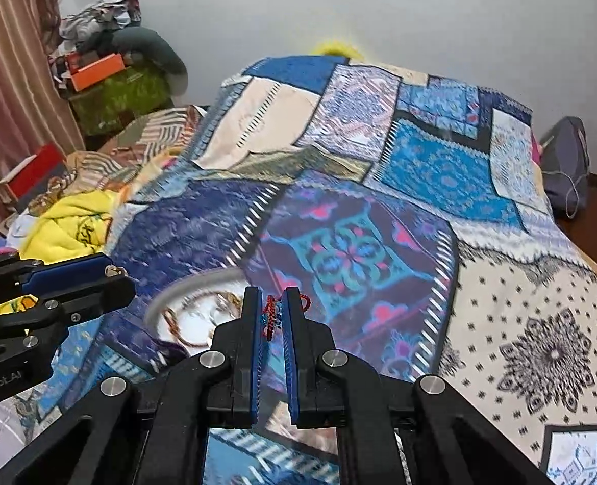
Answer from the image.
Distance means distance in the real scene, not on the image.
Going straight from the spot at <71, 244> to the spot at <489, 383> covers 636 mm.
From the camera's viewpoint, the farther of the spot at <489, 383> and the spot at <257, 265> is the spot at <257, 265>.
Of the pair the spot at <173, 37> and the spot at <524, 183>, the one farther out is the spot at <173, 37>.
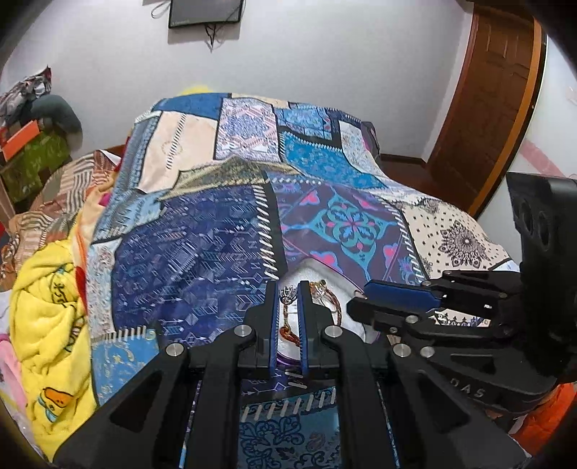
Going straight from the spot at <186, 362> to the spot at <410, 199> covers 472 mm.
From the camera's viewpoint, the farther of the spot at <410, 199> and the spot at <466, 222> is the spot at <410, 199>.
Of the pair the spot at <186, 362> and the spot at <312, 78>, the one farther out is the spot at <312, 78>.
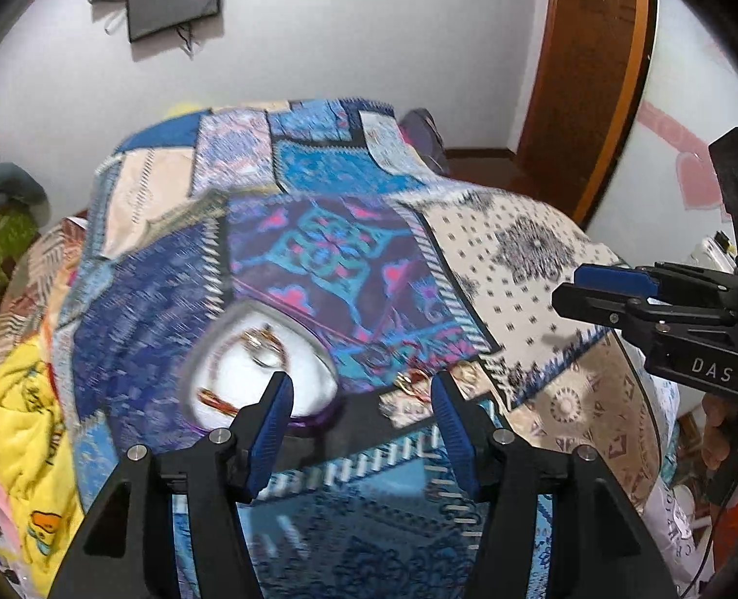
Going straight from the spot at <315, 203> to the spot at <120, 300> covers 227 mm.
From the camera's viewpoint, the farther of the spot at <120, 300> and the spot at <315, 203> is the spot at <315, 203>.
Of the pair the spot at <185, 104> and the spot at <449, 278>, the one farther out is the spot at <185, 104>.
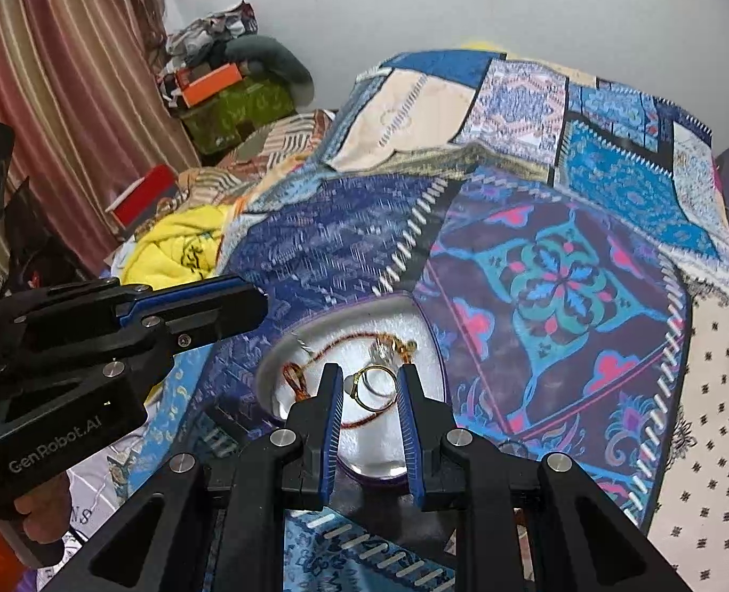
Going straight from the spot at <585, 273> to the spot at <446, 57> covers 612 mm.
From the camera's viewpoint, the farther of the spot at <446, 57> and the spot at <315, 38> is the spot at <315, 38>.
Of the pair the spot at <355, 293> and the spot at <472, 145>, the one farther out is the spot at <472, 145>.
